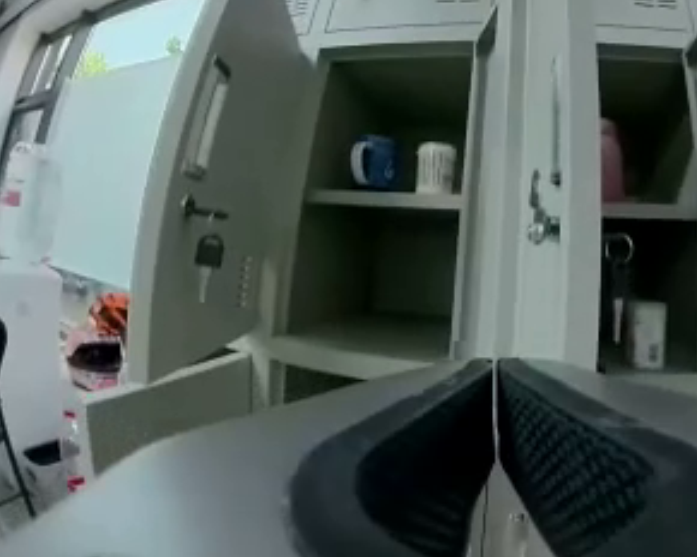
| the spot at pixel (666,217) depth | 32.4 cm |
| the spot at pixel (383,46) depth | 44.4 cm |
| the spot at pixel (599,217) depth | 14.5 cm |
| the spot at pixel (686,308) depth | 35.1 cm |
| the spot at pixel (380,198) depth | 49.4 cm |
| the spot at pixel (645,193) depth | 53.5 cm |
